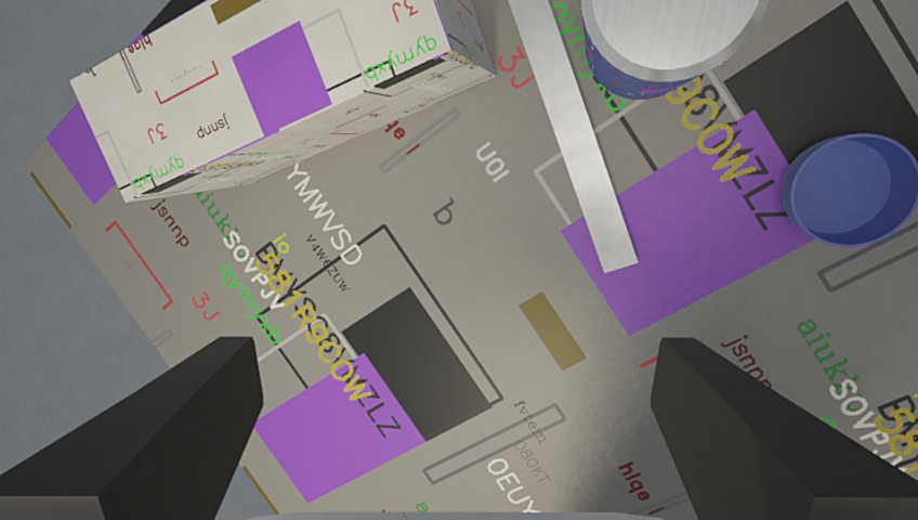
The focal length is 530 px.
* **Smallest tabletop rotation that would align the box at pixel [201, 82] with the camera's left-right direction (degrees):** 21 deg
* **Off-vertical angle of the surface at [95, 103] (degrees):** 90 deg
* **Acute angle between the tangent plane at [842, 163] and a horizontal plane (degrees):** 0 deg
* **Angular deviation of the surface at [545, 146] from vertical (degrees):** 90 deg
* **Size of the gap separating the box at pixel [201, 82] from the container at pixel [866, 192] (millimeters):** 174 mm
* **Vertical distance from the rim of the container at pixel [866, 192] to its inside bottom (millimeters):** 22 mm
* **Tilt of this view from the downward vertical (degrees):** 19 deg
